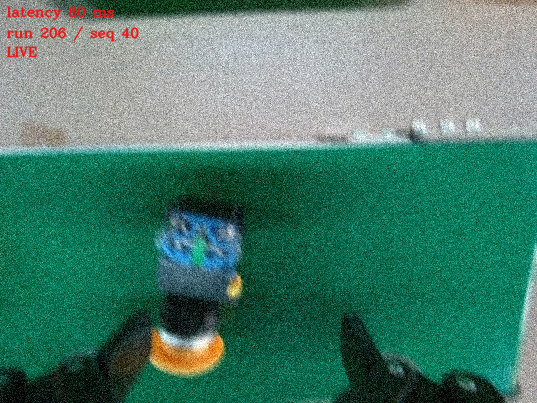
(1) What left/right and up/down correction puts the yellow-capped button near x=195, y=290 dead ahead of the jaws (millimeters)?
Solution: left 24; up 21
